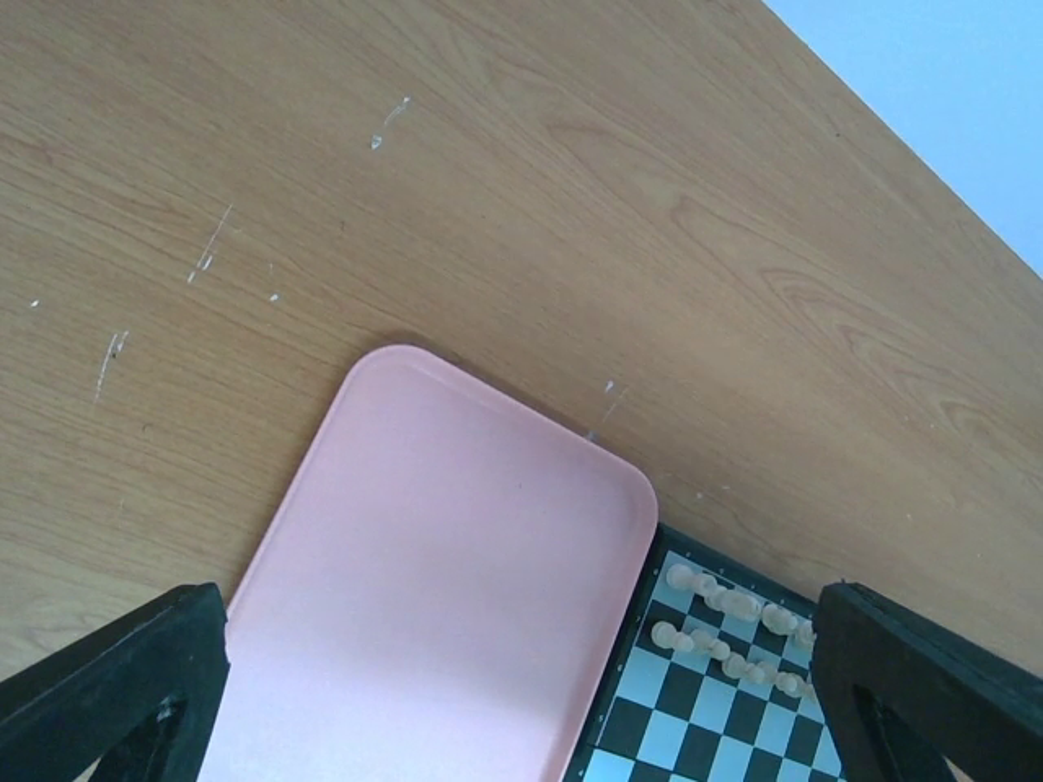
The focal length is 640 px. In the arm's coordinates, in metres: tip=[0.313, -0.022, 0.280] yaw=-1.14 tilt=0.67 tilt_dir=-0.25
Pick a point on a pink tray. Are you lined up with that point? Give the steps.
Pink tray: at (429, 606)
Going straight down, the gripper lands at: (296, 493)
Gap right in the picture ≈ 0.073 m
Gap up in the picture ≈ -0.067 m
Picture right, in the arm's axes = (cos(yaw), sin(yaw)) = (cos(-1.14), sin(-1.14)) = (0.418, -0.909)
Picture up, in the arm's axes = (-sin(yaw), cos(yaw)) = (0.909, 0.418)
Move = gap right · picture right + gap up · picture up = 0.073 · (0.418, -0.909) + (-0.067) · (0.909, 0.418) = (-0.030, -0.094) m
Target = tip + move = (0.313, -0.022) + (-0.030, -0.094) = (0.283, -0.116) m
Distance to move = √((-0.030)² + (-0.094)²) = 0.099 m
Lined up (within 0.02 m)? 0.099 ≥ 0.02, so no
